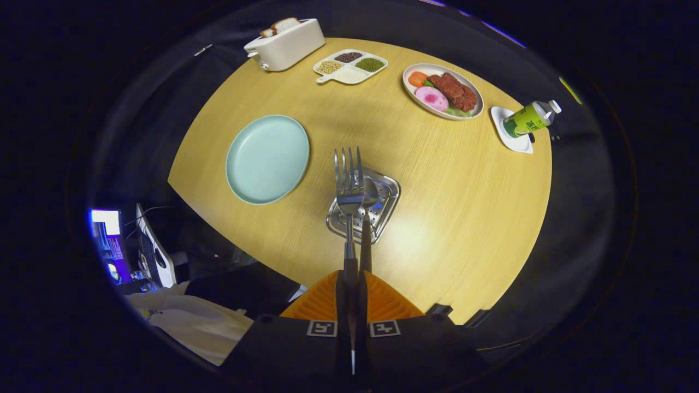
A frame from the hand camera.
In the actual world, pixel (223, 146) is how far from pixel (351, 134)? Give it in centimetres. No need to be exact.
It's about 33 centimetres.

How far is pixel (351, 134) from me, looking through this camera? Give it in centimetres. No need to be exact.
Around 32 centimetres.

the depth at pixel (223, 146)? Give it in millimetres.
344 millimetres from the camera.

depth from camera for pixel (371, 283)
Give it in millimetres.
I'd estimate 119 millimetres.

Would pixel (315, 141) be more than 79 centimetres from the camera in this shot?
nope

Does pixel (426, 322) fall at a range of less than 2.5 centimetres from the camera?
nope

